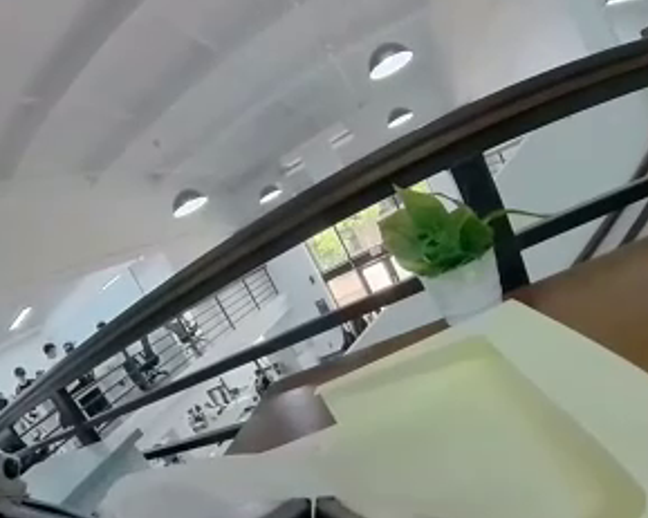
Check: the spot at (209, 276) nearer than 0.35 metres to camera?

no

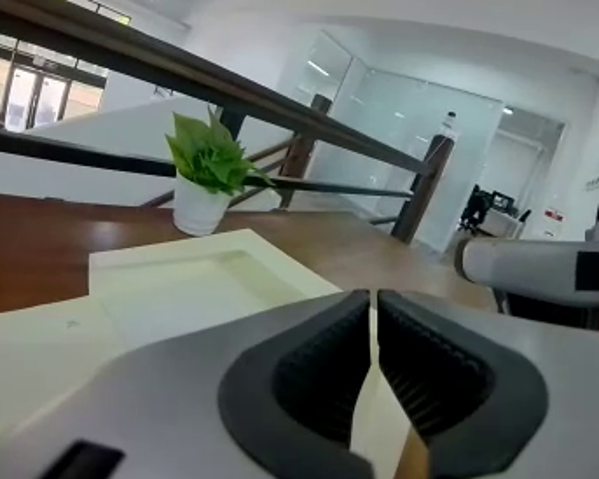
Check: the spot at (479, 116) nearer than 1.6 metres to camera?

no

